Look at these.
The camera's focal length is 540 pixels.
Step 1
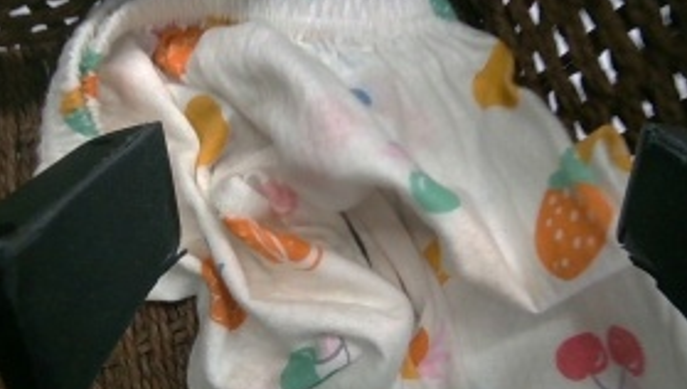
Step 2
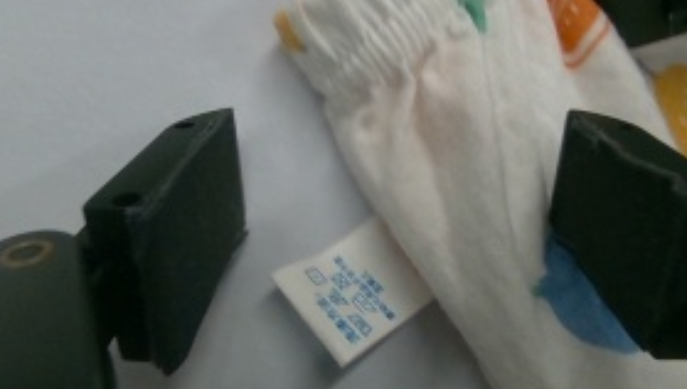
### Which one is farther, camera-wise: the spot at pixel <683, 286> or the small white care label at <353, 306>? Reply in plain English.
I'd go with the small white care label at <353, 306>.

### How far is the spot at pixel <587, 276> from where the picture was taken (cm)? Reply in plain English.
Looks like 8.3 centimetres.

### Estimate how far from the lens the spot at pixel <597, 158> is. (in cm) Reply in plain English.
About 8.0 centimetres from the camera.

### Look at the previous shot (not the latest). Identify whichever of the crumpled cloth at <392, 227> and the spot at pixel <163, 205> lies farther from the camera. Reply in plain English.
The crumpled cloth at <392, 227>, by depth.

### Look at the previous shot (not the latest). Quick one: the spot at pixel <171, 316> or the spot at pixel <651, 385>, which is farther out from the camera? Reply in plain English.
The spot at pixel <171, 316>, I'd say.

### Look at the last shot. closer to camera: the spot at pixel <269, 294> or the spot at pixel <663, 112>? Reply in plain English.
Pretty sure it's the spot at pixel <269, 294>.

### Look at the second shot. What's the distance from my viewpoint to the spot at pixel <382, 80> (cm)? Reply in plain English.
About 9.6 centimetres from the camera.

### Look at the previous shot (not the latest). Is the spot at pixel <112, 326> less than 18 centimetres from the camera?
Yes

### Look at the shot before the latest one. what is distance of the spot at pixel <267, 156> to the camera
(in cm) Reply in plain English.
Around 15.6 centimetres.

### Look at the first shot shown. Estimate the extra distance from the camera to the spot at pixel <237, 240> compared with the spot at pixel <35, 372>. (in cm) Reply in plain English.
Just about 8.6 centimetres.

